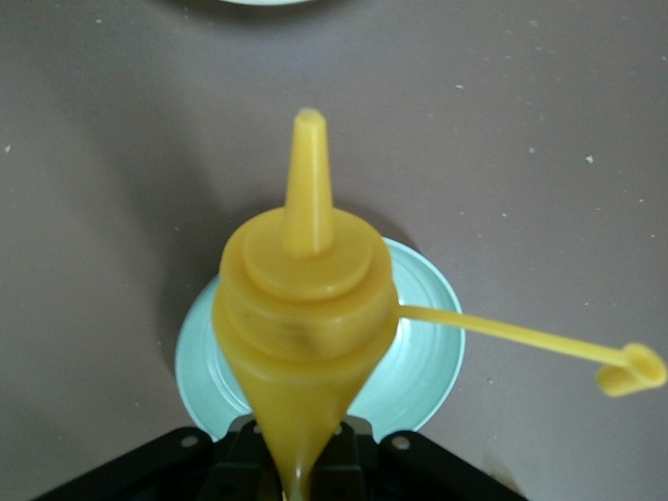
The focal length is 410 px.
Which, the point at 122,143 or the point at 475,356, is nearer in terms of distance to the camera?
the point at 122,143

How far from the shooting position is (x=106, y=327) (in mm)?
267

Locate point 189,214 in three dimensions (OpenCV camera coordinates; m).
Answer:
(-0.090, -0.023, 0.248)

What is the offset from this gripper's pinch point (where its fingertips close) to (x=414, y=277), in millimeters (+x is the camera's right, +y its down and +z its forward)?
(64, -43, 110)

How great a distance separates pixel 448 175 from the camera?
0.27 metres

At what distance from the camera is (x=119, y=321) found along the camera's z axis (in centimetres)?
26.7

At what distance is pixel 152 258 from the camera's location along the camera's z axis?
0.25m

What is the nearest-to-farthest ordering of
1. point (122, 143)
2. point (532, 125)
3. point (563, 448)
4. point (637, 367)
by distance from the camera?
point (122, 143)
point (532, 125)
point (637, 367)
point (563, 448)

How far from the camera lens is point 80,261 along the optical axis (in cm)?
24.7

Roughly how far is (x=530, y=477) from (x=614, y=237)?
260mm

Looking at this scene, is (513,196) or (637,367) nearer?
(513,196)

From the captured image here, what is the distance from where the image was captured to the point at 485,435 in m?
0.37

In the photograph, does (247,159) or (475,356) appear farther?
(475,356)

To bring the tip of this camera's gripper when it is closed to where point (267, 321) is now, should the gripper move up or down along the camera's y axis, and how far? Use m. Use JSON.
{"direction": "up", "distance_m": 0.043}

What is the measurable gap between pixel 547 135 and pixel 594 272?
0.13 metres

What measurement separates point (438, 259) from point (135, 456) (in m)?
0.23

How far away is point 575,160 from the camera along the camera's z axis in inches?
10.98

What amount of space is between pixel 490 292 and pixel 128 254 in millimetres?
256

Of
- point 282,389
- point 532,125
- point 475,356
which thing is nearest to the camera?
point 282,389

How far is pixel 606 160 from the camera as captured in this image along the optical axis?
28.3cm

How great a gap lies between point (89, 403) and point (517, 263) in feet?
1.08

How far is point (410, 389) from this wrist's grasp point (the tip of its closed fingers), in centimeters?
17.5

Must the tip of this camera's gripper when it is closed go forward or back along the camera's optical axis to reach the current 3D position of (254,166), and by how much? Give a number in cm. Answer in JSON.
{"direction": "forward", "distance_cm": 8.0}

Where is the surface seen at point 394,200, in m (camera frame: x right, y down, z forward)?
(0.038, -0.034, 0.267)

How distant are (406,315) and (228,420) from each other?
15.1 cm

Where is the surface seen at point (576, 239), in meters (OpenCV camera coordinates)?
(0.182, -0.010, 0.304)

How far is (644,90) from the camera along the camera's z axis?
0.27 metres
